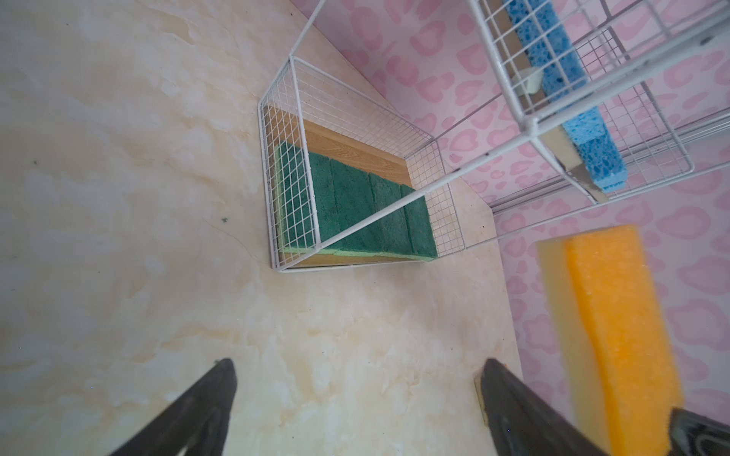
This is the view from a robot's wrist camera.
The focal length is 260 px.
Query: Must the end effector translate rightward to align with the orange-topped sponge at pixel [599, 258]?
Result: yep
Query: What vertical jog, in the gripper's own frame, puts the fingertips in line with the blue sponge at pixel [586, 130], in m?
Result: 0.069 m up
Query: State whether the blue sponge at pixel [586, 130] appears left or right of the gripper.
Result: right
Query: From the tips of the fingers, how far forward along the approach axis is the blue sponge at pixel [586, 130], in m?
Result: roughly 0.086 m
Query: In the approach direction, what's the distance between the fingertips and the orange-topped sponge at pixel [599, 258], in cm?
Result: roughly 6.0 cm
